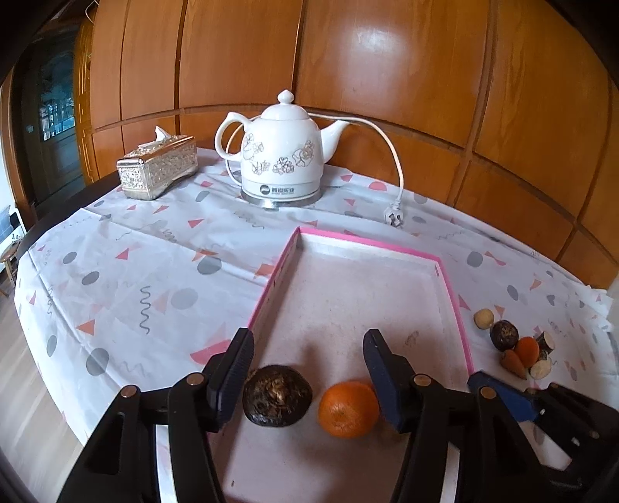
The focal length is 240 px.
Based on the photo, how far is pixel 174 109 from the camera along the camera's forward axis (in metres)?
0.506

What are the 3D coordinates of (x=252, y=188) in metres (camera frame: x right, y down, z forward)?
(-0.092, -0.136, 0.377)

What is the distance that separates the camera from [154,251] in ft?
0.898

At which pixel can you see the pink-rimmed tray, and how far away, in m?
[371, 245], 0.279 m

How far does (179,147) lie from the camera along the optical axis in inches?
15.93

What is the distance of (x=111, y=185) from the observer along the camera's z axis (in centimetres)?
46.4

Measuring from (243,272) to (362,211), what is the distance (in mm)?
239

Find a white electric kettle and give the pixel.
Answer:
(282, 155)

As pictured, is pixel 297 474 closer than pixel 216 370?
No

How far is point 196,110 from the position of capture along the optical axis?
0.497m

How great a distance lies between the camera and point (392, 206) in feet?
1.206

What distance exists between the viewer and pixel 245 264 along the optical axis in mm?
268

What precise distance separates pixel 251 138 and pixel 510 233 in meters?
0.582

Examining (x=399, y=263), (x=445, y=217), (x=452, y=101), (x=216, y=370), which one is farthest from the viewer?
(x=445, y=217)

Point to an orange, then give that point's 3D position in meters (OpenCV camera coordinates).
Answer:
[348,408], at (0.025, 0.084, 0.125)

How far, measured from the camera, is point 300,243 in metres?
0.291

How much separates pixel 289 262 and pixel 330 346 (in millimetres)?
109

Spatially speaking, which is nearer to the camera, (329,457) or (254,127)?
(329,457)

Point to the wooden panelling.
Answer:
(387, 69)

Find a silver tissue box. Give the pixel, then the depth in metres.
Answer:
[157, 166], 0.371 metres

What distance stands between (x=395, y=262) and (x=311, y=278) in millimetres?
109

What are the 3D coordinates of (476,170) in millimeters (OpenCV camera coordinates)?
(352, -207, 370)
